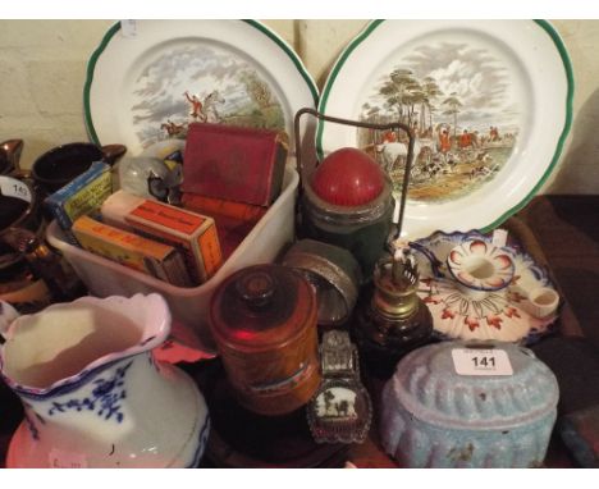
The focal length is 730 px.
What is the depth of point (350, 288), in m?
0.69
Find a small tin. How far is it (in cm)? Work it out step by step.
Position in the image: (469, 407)
Endpoints: (380, 412), (557, 402)
Apparent size = √((557 − 380)² + (412 − 402)²) = 177 px
Real size ≈ 15.2 cm
Distance = focal length × real size ÷ apparent size = 730 × 15.2 ÷ 177 = 62.7 cm
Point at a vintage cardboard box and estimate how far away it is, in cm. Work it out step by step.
Position in the image: (169, 229)
Endpoints: (109, 197), (222, 259)
Apparent size = √((222 − 109)² + (259 − 197)²) = 129 px
Real size ≈ 11.1 cm
Distance = focal length × real size ÷ apparent size = 730 × 11.1 ÷ 129 = 62.8 cm
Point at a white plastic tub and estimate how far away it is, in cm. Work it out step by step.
Position in the image: (200, 295)
Endpoints: (90, 289), (292, 238)
Apparent size = √((292 − 90)² + (289 − 238)²) = 208 px
Real size ≈ 19.1 cm
Distance = focal length × real size ÷ apparent size = 730 × 19.1 ÷ 208 = 67.0 cm
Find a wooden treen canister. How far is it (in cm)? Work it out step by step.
Position in the image: (268, 337)
Endpoints: (256, 265), (280, 414)
Apparent size = √((280 − 256)² + (414 − 265)²) = 151 px
Real size ≈ 12.3 cm
Distance = focal length × real size ÷ apparent size = 730 × 12.3 ÷ 151 = 59.5 cm
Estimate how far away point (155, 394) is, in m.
0.62
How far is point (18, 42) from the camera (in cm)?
78.1
